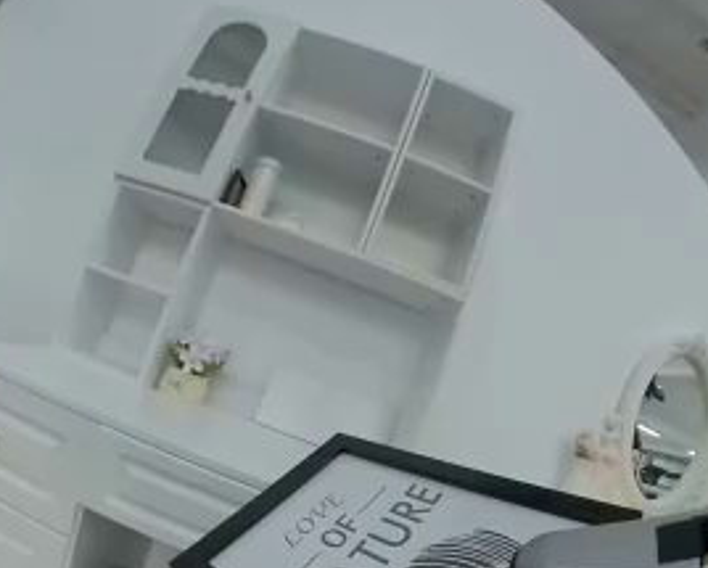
(1) Assess if the desk at 27,405 is at a larger distance from the camera than pixel 513,373.
Solution: no
(2) For this image, determine the depth of pixel 619,424. Give it in millimeters.
Solution: 1206 millimeters
(3) Which object, pixel 170,474 or pixel 402,511, has more distance to the camera?
Solution: pixel 170,474
